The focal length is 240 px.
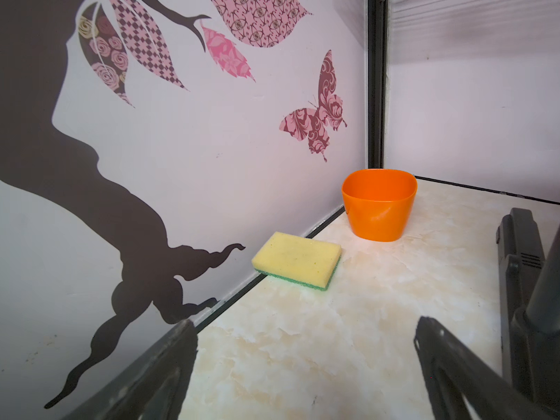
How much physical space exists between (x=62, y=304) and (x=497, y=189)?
0.690 m

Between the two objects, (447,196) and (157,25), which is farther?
(447,196)

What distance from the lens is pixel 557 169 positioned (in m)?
0.361

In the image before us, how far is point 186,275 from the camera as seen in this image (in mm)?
338

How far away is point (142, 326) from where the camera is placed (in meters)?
0.317

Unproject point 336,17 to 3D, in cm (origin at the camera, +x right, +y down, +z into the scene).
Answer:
(10.3, -32.4, 40.1)

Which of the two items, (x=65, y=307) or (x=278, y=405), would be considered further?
(x=65, y=307)

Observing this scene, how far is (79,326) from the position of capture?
275 mm

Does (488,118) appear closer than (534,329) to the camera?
No

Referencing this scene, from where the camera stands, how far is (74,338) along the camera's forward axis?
27.5 cm

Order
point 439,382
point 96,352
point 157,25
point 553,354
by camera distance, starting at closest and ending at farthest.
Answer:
point 439,382, point 553,354, point 157,25, point 96,352

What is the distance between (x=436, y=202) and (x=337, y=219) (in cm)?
18.6

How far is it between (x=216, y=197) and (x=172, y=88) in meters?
0.134

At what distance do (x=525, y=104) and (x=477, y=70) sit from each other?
97 millimetres

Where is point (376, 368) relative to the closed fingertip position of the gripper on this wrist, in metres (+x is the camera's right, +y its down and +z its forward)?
(0.080, 0.089, 0.116)

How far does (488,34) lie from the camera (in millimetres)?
359

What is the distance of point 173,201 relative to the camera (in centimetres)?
30.3

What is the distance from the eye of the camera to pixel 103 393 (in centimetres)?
6.7

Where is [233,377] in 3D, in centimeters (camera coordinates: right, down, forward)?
(-4.3, 15.0, 23.6)

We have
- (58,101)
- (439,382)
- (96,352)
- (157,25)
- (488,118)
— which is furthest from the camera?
(488,118)

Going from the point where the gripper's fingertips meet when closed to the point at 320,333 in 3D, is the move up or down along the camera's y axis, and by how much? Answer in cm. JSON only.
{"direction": "down", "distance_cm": 7.6}

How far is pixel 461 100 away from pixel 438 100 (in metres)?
0.042

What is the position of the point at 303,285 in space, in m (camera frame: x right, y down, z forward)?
(0.033, 0.091, 0.309)

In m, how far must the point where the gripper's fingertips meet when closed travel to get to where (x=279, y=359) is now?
0.170

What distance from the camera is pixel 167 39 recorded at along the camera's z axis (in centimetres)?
25.3

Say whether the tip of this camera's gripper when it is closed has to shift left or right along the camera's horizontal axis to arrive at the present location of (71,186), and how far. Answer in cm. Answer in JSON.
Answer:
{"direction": "left", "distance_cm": 20.3}

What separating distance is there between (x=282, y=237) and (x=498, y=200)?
383 mm
